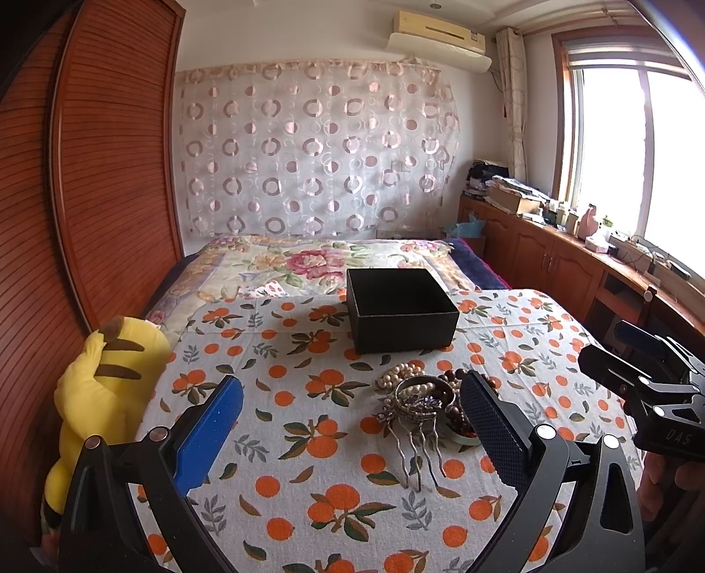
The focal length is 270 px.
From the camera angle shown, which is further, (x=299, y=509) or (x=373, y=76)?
(x=373, y=76)

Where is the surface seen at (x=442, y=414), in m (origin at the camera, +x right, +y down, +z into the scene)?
(0.089, 0.113, 0.240)

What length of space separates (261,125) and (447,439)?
2206mm

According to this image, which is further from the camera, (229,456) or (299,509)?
(229,456)

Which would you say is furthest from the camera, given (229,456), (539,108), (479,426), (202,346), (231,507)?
(539,108)

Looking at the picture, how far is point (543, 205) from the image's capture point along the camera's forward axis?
1.521m

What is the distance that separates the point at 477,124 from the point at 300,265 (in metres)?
2.058

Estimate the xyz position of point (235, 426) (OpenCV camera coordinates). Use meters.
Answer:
(-0.115, 0.124, 0.228)

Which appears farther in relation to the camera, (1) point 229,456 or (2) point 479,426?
(1) point 229,456

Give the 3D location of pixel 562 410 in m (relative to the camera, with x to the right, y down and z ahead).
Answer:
(0.255, 0.135, 0.235)

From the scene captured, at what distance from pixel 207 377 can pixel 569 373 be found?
48.3 centimetres

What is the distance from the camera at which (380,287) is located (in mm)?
416

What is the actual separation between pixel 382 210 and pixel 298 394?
2.106 m

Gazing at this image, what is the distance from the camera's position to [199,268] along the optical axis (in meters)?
1.039

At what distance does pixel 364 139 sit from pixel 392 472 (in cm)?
216.8

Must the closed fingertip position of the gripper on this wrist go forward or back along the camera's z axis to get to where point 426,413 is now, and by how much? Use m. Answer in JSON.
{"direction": "forward", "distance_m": 0.092}

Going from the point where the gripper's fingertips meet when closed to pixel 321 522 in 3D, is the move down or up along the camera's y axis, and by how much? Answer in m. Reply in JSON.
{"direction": "down", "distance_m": 0.137}

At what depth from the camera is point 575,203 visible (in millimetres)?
1460

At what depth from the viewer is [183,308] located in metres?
0.744

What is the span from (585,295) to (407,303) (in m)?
1.296

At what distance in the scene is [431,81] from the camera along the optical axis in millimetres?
1626

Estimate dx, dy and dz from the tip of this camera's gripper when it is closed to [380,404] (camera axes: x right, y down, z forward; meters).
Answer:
(0.029, 0.073, 0.134)

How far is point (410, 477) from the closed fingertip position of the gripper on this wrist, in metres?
0.142

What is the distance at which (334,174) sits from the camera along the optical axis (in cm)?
197.2

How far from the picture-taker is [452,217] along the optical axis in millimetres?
2286

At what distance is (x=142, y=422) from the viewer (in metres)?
0.206

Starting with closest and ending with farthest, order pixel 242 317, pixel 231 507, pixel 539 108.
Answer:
pixel 231 507 → pixel 242 317 → pixel 539 108
